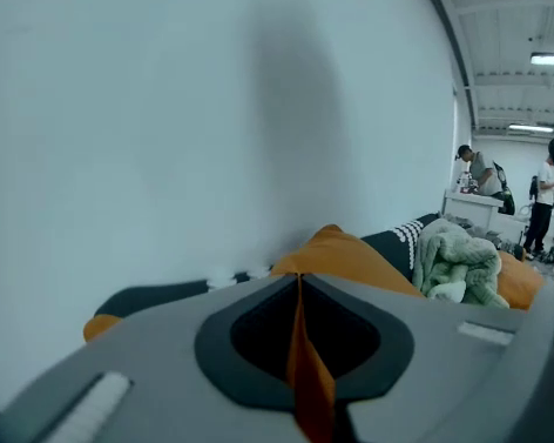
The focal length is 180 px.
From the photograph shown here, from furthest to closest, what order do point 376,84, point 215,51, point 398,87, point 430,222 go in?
point 430,222 > point 398,87 > point 376,84 > point 215,51

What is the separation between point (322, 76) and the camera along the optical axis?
27.9 cm

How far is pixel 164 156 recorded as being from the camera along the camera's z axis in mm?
206

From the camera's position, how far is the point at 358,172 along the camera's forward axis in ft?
1.35

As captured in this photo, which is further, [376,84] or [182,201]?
[376,84]

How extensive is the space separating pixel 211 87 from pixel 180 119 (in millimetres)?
65

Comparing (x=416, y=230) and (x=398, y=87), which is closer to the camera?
(x=398, y=87)

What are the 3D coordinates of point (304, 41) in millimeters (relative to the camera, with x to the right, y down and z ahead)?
(44, -346, 235)

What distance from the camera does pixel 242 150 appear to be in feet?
0.84

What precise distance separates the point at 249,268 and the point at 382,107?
554 millimetres

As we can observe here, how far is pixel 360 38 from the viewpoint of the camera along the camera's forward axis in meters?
0.29

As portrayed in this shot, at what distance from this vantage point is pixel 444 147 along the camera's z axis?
86.9cm

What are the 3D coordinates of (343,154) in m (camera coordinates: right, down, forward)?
(0.151, -0.151, 0.366)

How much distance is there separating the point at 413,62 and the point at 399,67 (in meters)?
0.21

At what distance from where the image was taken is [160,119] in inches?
7.39

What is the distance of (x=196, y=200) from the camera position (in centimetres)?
24.5

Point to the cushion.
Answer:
(346,257)

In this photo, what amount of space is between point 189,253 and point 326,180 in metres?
0.29
